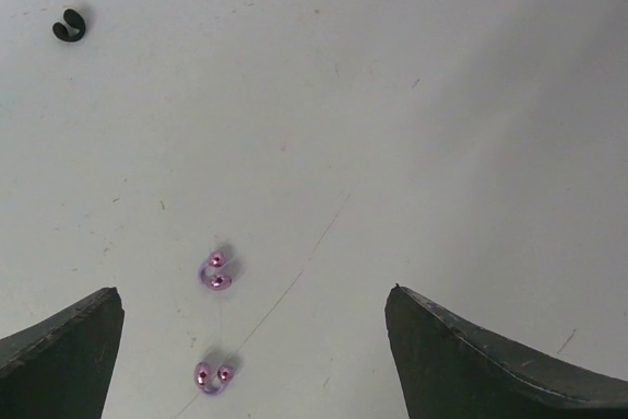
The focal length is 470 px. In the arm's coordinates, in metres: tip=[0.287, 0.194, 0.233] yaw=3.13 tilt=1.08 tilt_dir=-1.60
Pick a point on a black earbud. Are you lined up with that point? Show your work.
Black earbud: at (72, 19)
Spot straight below the gripper: (247, 318)
Gap right in the image ≈ -0.146 m
Gap up in the image ≈ 0.243 m
Image right, in the arm's axes = (cos(yaw), sin(yaw)) = (cos(3.13), sin(3.13)) = (-1.000, 0.012)
Image up, in the arm's axes = (-sin(yaw), cos(yaw)) = (-0.012, -1.000)
Move = gap right × image right + gap up × image up = -0.146 × (-1.000, 0.012) + 0.243 × (-0.012, -1.000) = (0.143, -0.245) m
Goal = tip + move = (0.287, 0.194) + (0.143, -0.245) = (0.430, -0.051) m
Length of the move = √(0.143² + (-0.245)²) = 0.284 m
Lined up (within 0.02 m)? 0.284 ≥ 0.02, so no
